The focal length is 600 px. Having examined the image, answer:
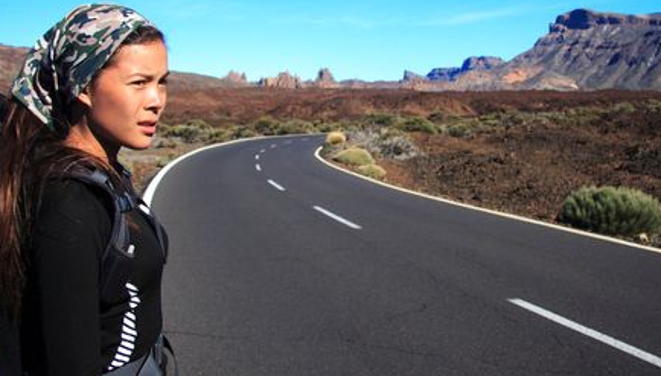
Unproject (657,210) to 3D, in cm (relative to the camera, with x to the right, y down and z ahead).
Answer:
(621, 44, 1119)

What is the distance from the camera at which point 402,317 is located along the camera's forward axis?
548cm

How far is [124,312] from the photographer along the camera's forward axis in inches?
64.0

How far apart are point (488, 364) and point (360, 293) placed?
208 cm

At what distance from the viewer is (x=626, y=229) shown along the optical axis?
35.8 feet

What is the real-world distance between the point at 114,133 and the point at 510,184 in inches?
680

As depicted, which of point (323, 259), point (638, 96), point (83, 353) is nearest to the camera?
point (83, 353)

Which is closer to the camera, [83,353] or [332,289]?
[83,353]

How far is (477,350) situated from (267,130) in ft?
176

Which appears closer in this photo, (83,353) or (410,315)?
(83,353)

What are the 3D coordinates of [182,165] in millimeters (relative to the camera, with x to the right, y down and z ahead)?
(-5216, -810, 21453)

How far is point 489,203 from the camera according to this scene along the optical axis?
1520 cm

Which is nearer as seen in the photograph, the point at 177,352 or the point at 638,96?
the point at 177,352

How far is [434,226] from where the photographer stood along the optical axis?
1030cm

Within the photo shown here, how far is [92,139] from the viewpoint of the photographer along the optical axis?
5.50 feet

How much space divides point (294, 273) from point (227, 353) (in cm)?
241

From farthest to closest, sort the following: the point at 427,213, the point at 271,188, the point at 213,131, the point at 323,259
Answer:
1. the point at 213,131
2. the point at 271,188
3. the point at 427,213
4. the point at 323,259

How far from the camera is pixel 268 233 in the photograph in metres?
9.52

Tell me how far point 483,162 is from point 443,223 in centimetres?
1257

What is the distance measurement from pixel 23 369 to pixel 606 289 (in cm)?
602

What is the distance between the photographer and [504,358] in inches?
176

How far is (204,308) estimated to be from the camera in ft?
19.2

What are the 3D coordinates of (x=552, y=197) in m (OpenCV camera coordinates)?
(5.84, 0.24, 15.64)
